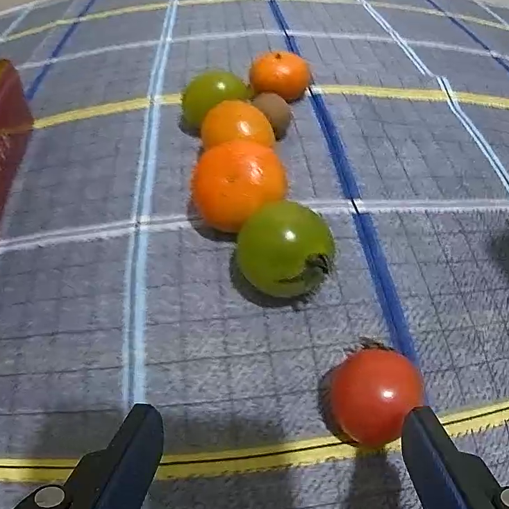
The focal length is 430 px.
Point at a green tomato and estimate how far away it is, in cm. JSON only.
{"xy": [285, 248], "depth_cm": 14.8}
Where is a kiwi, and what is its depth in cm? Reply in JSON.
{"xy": [273, 113], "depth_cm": 21.1}
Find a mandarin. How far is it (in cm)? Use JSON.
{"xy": [278, 74], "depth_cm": 22.9}
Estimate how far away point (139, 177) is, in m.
0.208
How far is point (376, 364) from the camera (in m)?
0.130
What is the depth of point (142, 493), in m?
0.091
